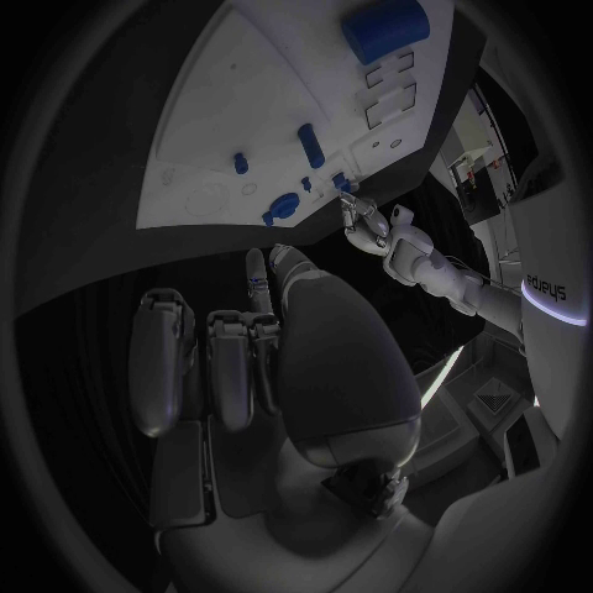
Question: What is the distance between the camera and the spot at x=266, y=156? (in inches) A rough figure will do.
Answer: 6 in.

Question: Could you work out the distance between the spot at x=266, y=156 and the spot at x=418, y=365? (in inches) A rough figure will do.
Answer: 56 in.

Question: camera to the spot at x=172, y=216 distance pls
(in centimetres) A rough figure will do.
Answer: 18 cm.

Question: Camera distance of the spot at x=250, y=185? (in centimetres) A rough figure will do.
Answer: 22 cm.

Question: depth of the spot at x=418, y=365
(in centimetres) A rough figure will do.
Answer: 102 cm.

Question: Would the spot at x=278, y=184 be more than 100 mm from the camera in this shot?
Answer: Yes.

